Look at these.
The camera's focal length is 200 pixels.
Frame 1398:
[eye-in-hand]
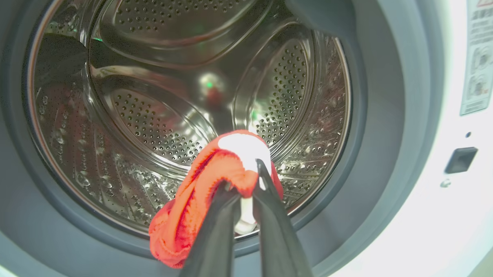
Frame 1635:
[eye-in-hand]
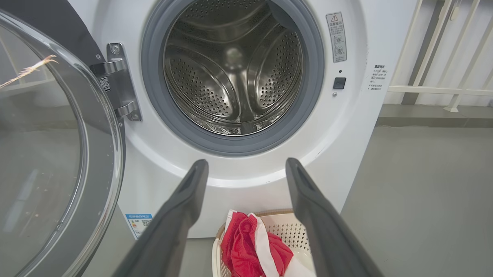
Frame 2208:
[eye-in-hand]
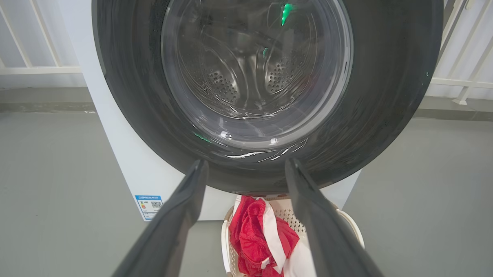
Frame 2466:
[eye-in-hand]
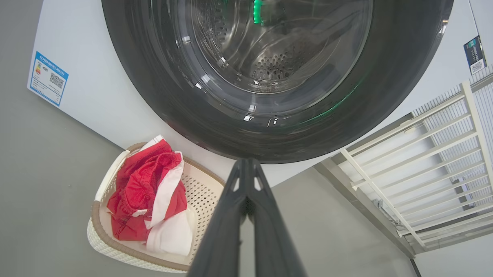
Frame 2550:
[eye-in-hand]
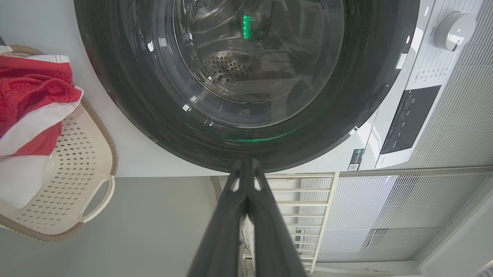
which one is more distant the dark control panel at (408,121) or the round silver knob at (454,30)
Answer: dark control panel
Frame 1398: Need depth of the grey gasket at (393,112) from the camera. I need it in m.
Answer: 0.110
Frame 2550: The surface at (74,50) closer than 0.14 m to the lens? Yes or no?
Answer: no
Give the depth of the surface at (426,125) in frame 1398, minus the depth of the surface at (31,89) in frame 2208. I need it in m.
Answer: -0.995
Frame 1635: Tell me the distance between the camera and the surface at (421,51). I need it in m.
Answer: 1.209
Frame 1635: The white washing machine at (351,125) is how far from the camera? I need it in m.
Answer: 0.401
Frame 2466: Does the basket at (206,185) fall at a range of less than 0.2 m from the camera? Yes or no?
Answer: no
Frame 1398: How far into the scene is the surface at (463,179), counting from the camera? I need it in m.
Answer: 0.134
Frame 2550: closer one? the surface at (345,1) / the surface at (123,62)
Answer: surface at (345,1)
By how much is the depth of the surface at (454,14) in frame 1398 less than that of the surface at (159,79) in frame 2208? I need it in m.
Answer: 0.261
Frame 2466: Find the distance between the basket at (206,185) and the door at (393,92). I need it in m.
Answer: 0.448
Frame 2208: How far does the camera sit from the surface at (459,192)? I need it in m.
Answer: 0.702
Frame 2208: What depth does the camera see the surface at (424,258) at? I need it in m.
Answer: 0.514
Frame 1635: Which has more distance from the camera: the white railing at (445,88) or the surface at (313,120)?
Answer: white railing at (445,88)
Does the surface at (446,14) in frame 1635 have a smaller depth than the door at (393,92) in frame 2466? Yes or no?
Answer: no
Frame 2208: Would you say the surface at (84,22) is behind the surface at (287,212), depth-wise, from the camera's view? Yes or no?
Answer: no
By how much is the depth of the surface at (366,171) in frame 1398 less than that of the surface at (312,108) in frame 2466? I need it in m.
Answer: 0.206
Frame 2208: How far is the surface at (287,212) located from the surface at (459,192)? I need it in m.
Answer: 0.707
